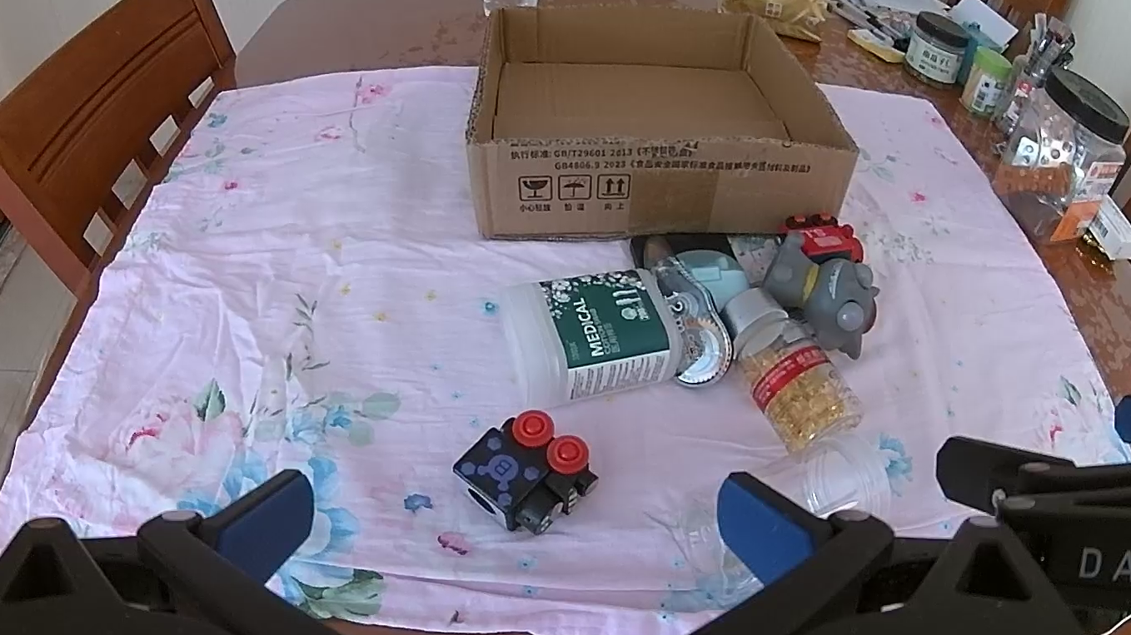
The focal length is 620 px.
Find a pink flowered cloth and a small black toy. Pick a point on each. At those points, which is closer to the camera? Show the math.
Pink flowered cloth: pixel (295, 301), depth: about 37.3 cm
Small black toy: pixel (525, 474), depth: about 27.3 cm
Compare the depths: 27.3 < 37.3
Closer: small black toy
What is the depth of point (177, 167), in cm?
48.5
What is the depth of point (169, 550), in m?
0.078
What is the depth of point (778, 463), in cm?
29.5
